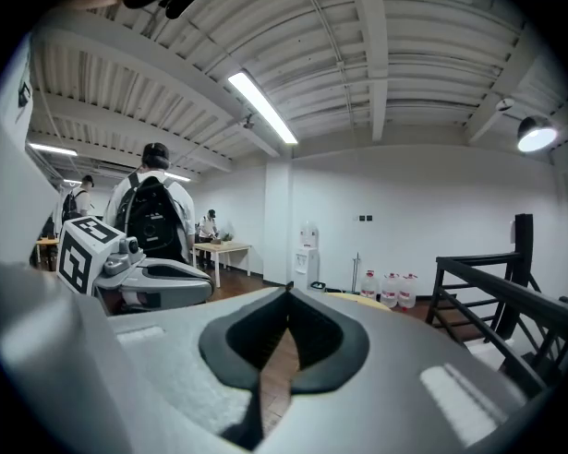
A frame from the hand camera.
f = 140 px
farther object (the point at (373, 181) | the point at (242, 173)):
the point at (242, 173)
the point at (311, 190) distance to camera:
2.26 m
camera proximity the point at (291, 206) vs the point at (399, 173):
the point at (399, 173)
